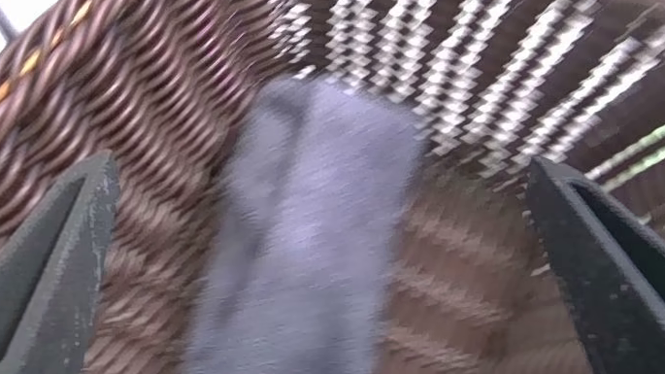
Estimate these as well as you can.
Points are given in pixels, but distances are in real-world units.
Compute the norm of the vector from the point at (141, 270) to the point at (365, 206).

90 mm.

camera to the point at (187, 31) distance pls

204 mm.

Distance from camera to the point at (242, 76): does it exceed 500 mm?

No.

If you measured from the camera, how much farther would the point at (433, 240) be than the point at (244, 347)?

69 mm.

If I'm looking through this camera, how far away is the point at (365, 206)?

192 mm.

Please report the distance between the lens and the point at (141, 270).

225 mm.

